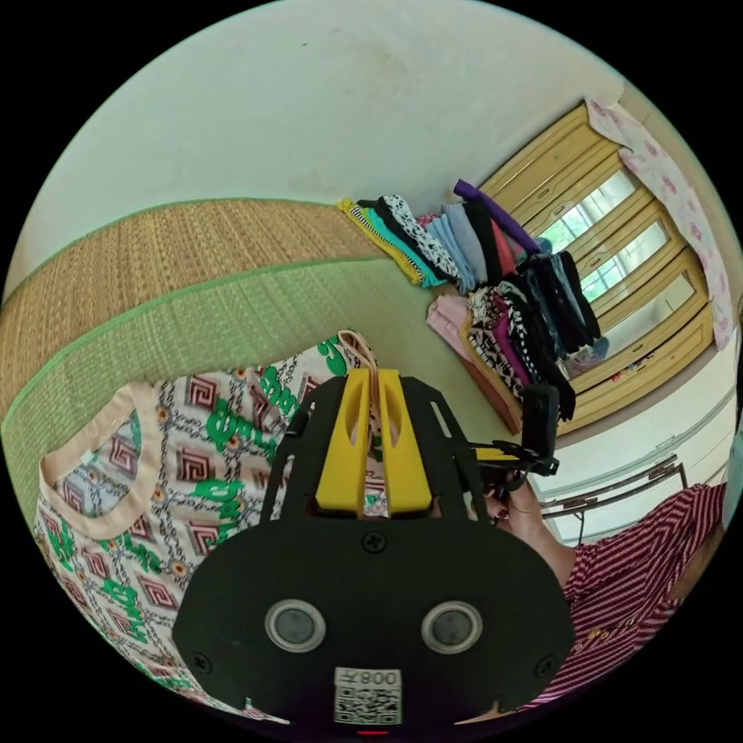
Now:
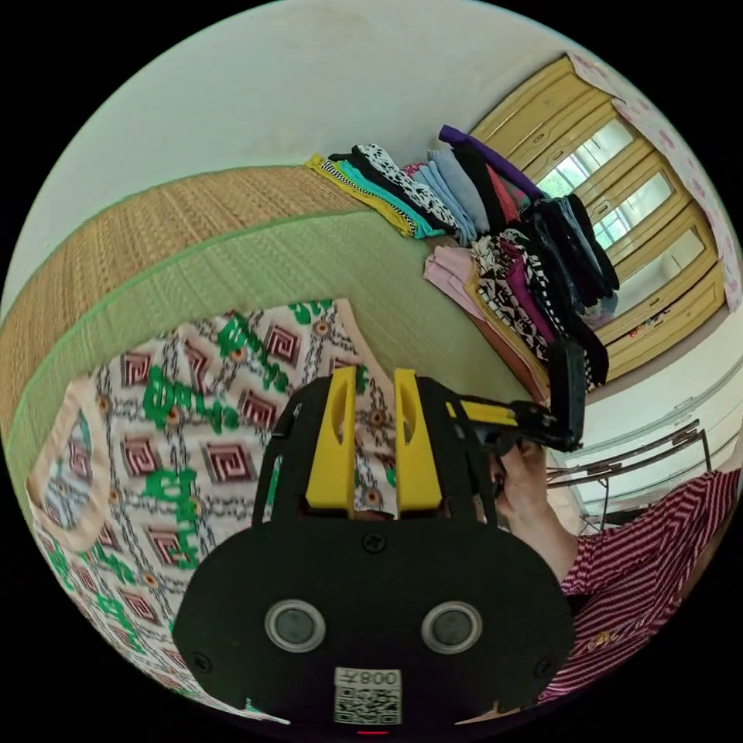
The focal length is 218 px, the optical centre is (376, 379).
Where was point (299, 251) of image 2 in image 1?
[334, 292]
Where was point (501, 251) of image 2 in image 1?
[493, 304]
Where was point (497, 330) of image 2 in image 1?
[482, 371]
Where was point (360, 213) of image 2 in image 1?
[380, 260]
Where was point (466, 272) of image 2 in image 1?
[461, 320]
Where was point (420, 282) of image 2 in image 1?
[423, 327]
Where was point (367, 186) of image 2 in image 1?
[387, 235]
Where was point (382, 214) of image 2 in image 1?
[398, 263]
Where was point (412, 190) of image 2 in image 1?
[424, 244]
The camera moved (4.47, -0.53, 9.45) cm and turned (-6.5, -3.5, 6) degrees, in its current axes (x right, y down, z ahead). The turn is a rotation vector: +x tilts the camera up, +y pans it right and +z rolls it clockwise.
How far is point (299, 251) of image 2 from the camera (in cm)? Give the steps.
In image 1: (334, 292)
Lens distortion: too large to triangulate
Depth ≈ 31.6 cm
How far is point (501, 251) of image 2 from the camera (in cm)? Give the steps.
In image 1: (493, 304)
Lens distortion: too large to triangulate
Depth ≈ 45.7 cm
